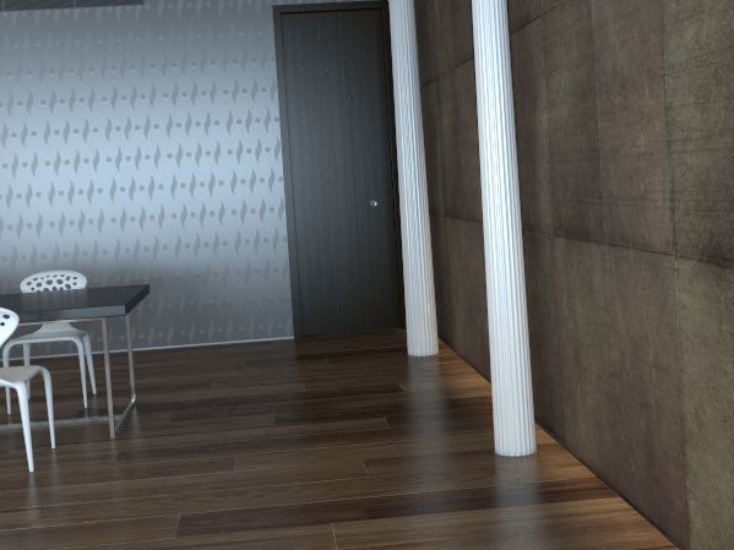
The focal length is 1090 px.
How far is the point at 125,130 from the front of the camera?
29.5 ft

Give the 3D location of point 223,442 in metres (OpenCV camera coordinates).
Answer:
(-0.74, 0.87, 5.66)

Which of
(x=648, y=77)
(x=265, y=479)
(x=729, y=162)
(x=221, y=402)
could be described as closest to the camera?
(x=729, y=162)

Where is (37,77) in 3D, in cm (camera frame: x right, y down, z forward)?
(-272, -163, 888)

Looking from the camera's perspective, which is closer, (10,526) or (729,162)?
(729,162)

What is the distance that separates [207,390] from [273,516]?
2.87m

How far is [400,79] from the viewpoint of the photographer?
780cm

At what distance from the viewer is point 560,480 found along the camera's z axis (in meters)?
4.60

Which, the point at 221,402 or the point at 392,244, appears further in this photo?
the point at 392,244

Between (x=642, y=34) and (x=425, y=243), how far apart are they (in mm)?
4321

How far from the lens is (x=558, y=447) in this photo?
5137 mm

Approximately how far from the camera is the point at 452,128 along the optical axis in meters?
7.39

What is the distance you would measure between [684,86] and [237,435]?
3310 mm

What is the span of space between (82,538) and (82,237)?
5.12 meters

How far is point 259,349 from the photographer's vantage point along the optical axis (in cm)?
875

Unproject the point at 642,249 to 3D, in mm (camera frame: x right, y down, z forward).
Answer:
(974, -92, 3840)

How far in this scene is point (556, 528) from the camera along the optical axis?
401 centimetres

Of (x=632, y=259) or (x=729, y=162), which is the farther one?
(x=632, y=259)

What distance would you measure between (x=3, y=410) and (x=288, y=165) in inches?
129

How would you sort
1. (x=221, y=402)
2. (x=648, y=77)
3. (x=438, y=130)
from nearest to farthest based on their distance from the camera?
1. (x=648, y=77)
2. (x=221, y=402)
3. (x=438, y=130)

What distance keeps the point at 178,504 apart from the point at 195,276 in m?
4.67

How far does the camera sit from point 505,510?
168 inches

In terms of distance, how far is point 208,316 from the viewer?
30.1 ft
